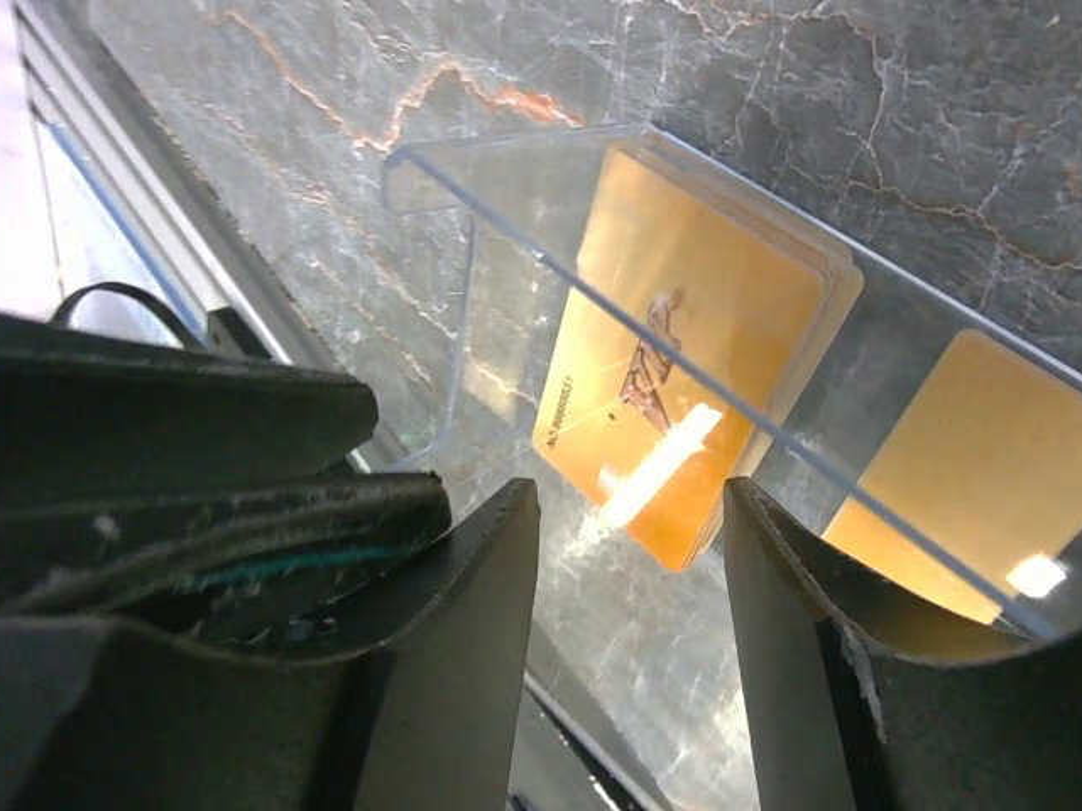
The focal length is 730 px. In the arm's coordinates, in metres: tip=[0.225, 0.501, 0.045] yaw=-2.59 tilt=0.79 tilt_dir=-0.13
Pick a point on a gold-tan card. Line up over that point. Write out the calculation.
Gold-tan card: at (638, 435)
Going straight down, the gripper lands at: (691, 453)
Gap right in the image ≈ -0.015 m
Gap up in the image ≈ 0.000 m
Image right, in the arm's axes = (cos(yaw), sin(yaw)) = (cos(-2.59), sin(-2.59)) = (-0.852, -0.524)
Image up, in the arm's axes = (-sin(yaw), cos(yaw)) = (0.524, -0.852)
Move = gap right × image right + gap up × image up = -0.015 × (-0.852, -0.524) + 0.000 × (0.524, -0.852) = (0.013, 0.008) m
New position = tip + move = (0.225, 0.501) + (0.013, 0.008) = (0.238, 0.509) m
Length of the move = √(0.013² + 0.008²) = 0.015 m
Lined up to begin with (within 0.02 m)? 0.015 < 0.02, so yes
